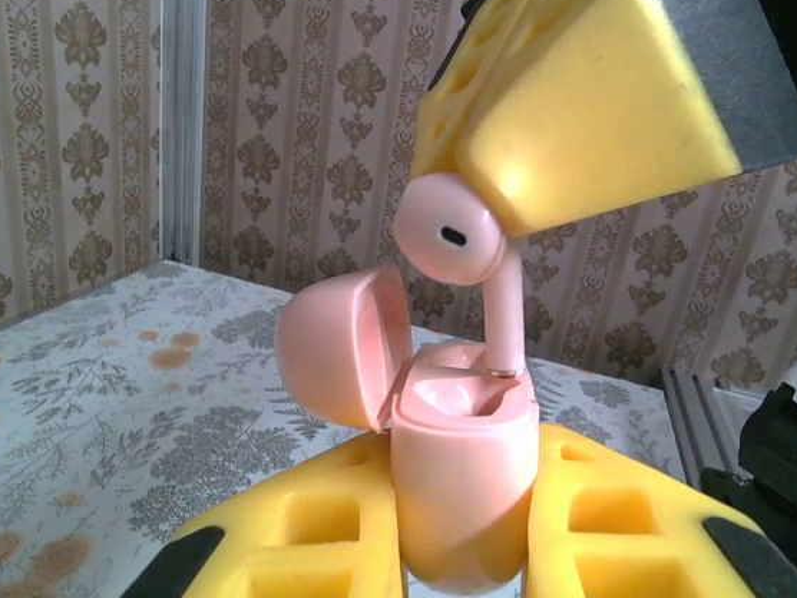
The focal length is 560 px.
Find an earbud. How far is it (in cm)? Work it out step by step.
Position in the image: (450, 235)
Opposite edges: (406, 190), (489, 274)
Span in the image = sqrt((489 - 406)**2 + (274 - 190)**2) = 118 px
True span ~ 1.7 cm
Distance from the camera = focal length * true span / span in the image = 560 * 1.7 / 118 = 8.1 cm
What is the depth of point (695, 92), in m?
0.074
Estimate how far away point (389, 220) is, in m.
0.780
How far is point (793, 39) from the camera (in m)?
0.112
